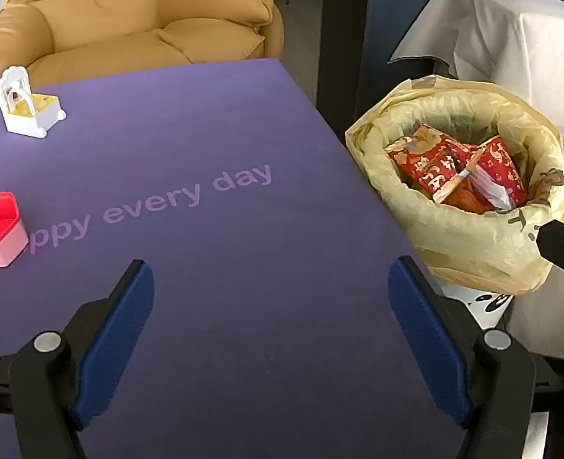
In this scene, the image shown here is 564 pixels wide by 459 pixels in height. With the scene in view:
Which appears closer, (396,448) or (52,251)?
(396,448)

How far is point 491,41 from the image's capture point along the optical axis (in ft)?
1.630

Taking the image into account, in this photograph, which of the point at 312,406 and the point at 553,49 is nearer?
the point at 312,406

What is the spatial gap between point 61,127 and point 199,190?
0.226m

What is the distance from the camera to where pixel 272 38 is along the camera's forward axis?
762mm

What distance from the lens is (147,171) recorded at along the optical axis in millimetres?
361

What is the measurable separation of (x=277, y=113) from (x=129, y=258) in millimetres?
261

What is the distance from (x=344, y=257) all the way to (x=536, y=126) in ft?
0.946

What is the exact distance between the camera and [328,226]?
328mm

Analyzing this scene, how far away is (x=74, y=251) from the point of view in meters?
0.286

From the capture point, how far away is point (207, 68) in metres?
0.534

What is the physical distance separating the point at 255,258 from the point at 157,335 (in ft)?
0.318

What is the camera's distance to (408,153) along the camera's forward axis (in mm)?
367

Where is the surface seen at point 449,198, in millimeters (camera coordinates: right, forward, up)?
(165, 350, 27)

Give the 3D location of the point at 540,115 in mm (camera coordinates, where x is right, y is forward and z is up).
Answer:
(320, 375, 125)

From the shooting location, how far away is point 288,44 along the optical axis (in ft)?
6.563

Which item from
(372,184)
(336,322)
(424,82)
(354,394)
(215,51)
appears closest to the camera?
(354,394)

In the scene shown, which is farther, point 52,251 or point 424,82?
point 424,82

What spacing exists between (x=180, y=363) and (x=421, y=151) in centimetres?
29.6

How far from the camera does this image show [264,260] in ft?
0.984

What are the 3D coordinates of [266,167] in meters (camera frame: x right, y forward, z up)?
(-0.015, 0.377, 0.061)

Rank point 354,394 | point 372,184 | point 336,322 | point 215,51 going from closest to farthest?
point 354,394, point 336,322, point 372,184, point 215,51

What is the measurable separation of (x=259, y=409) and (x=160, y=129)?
32.4cm
